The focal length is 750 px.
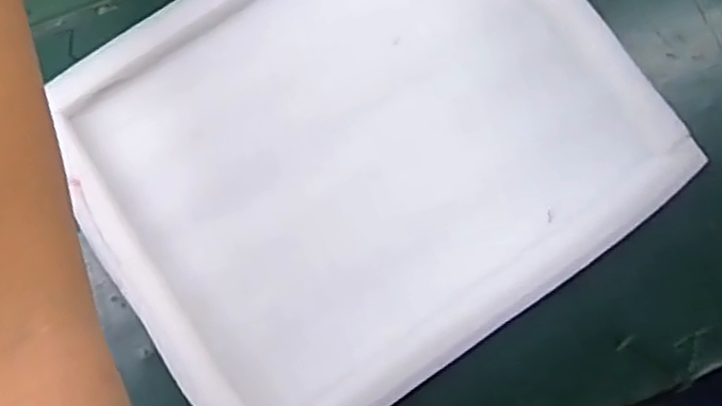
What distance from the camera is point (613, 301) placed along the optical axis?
0.54m

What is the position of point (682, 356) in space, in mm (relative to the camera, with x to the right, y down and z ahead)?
(215, 101, 526)

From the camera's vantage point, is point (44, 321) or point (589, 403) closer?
point (44, 321)

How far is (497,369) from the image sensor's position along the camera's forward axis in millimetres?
517

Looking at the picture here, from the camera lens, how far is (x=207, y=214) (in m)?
0.50

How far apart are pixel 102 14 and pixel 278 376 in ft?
0.94

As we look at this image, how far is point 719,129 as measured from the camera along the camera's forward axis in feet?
1.76

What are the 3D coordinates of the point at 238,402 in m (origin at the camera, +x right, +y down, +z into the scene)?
(-0.077, 0.122, 0.479)

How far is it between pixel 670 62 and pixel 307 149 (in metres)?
0.27

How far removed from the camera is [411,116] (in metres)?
0.53

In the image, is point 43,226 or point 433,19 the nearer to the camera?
point 43,226

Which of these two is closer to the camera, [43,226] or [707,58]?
[43,226]

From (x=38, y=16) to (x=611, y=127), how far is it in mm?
414

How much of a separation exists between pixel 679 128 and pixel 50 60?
0.43 metres

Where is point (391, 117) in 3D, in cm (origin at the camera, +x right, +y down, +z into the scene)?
(2.2, -6.1, 53.0)

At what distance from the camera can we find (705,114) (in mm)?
542

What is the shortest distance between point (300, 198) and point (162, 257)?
99mm

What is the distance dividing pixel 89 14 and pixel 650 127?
0.40 metres

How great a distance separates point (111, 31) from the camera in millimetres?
531

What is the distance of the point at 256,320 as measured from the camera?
1.648 ft

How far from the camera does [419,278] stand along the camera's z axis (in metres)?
0.52
